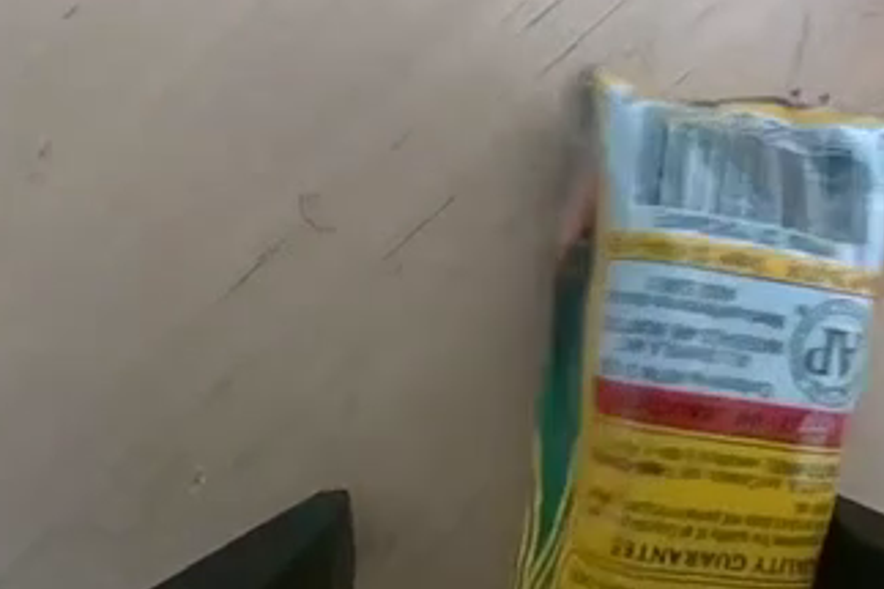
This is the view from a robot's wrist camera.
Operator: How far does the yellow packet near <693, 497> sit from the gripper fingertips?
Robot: approx 3 centimeters
